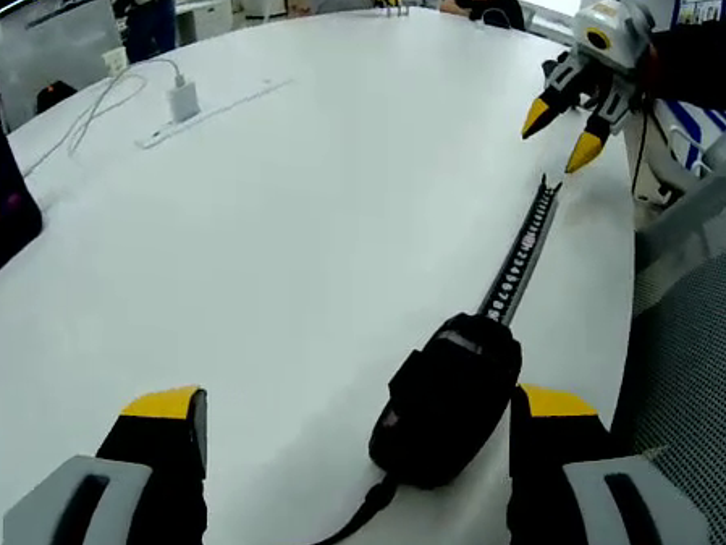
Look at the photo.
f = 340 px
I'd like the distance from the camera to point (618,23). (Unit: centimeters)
Estimated at 18.1 centimeters.

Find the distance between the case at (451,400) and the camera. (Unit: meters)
About 0.115 meters.

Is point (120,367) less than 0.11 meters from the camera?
no

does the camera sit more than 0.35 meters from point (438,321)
no

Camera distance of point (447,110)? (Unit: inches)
That's 18.7 inches.

